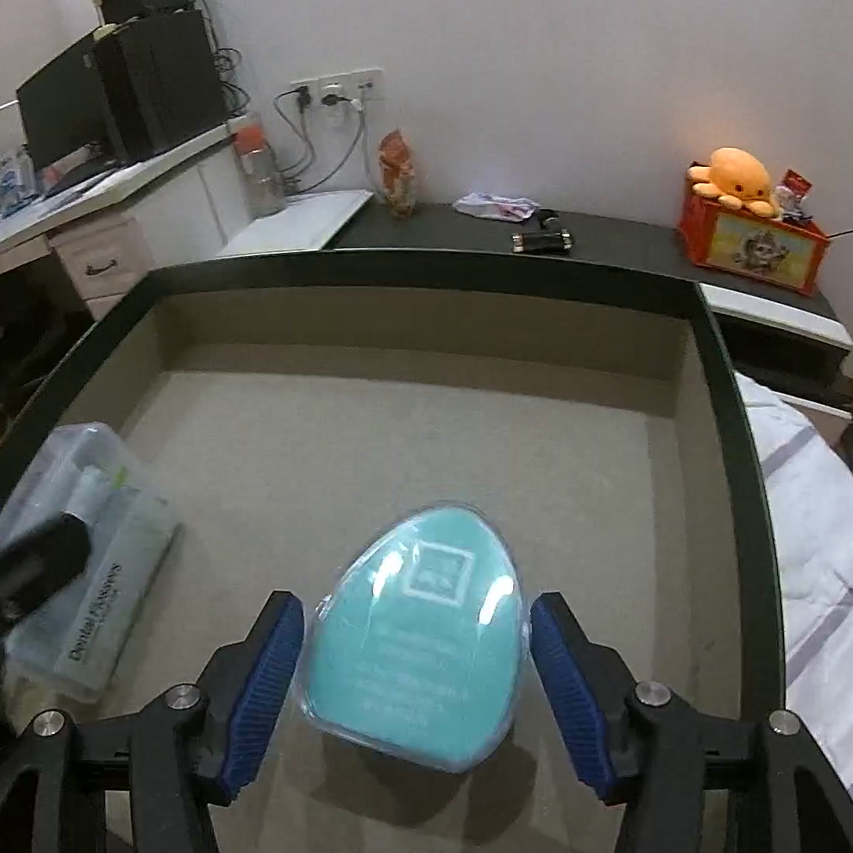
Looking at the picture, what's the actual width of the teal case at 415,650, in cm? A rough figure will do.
Probably around 5 cm.
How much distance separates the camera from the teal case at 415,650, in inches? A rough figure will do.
Looks like 4 in.
